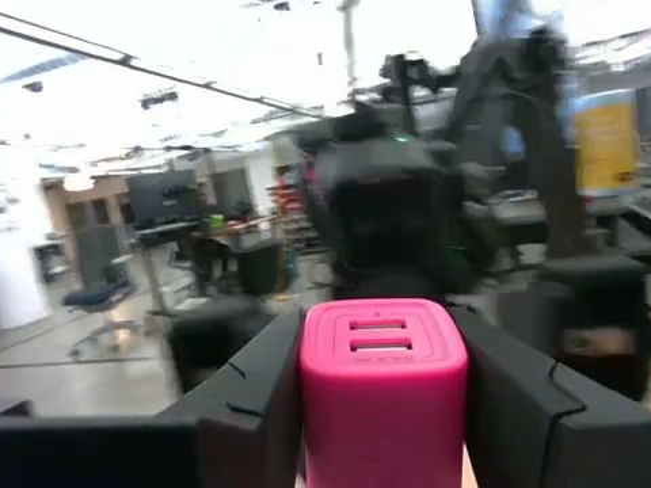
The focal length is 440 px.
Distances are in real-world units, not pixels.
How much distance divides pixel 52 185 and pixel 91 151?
69.7 centimetres

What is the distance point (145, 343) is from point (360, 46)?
10.599ft

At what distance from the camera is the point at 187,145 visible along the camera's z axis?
4.729 meters

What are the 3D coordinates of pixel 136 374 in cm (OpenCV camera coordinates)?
(-135.0, 93.6, 316.0)

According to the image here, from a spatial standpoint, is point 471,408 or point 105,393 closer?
point 471,408

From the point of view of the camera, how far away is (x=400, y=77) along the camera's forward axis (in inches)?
38.80

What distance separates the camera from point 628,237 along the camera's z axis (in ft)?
2.785

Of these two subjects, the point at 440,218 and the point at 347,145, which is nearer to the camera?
the point at 440,218

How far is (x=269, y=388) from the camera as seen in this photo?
65 millimetres

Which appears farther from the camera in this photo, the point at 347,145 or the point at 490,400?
the point at 347,145

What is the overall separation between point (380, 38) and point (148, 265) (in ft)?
9.609

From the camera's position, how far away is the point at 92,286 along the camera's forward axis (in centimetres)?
376.1

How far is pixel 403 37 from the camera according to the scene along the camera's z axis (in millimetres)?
3854

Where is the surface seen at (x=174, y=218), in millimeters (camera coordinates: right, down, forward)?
(-1376, -228, 4051)

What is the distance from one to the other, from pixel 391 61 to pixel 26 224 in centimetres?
498.5

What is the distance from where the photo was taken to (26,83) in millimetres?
4097

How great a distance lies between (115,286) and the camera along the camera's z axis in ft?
12.404
